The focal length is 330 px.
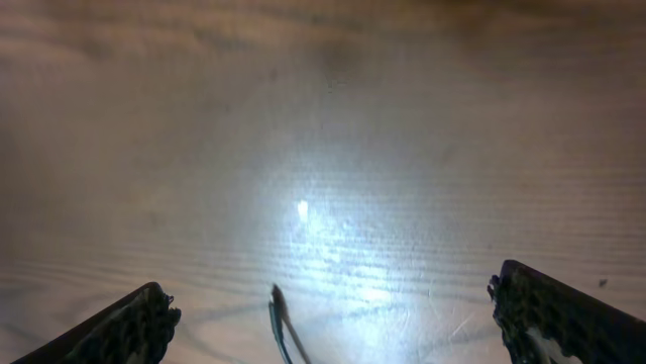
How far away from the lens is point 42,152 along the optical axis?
0.790ft

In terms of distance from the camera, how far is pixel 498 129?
0.187 m

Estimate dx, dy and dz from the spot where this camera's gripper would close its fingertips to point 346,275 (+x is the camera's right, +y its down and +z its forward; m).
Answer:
(0.019, 0.032, 0.137)

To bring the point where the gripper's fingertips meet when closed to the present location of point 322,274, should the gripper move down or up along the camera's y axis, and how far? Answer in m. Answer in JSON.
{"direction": "down", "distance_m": 0.032}

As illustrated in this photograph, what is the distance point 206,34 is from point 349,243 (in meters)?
0.160

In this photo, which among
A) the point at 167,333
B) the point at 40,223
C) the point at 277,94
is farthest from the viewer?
the point at 40,223

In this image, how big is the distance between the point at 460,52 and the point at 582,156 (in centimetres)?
9.2

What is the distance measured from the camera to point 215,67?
7.94 inches

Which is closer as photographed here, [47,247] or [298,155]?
[298,155]

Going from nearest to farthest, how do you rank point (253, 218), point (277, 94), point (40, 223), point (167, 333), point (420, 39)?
point (167, 333) < point (420, 39) < point (277, 94) < point (253, 218) < point (40, 223)

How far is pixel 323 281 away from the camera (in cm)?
23.7

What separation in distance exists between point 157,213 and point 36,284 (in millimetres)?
152

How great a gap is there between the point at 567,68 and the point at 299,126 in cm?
15.1

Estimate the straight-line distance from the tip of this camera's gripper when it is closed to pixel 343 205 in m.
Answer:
0.124

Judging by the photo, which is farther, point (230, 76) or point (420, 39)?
point (230, 76)

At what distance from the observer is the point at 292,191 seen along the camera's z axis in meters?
0.219

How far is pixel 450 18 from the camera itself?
17.4 centimetres

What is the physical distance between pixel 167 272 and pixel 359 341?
6.26 inches

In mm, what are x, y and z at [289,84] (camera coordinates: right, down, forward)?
(-19, -58, 198)

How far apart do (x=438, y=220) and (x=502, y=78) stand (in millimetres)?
91

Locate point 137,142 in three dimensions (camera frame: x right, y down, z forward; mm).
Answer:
(-126, -27, 226)

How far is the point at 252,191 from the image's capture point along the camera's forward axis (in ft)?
0.732

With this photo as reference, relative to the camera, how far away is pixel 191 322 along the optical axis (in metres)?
0.270

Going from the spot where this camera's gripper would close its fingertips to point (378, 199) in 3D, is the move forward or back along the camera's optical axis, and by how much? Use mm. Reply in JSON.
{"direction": "forward", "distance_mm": 116}

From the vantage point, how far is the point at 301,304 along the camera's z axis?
24.6 centimetres

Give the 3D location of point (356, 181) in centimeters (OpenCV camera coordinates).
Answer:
(2.3, 0.1, 20.9)
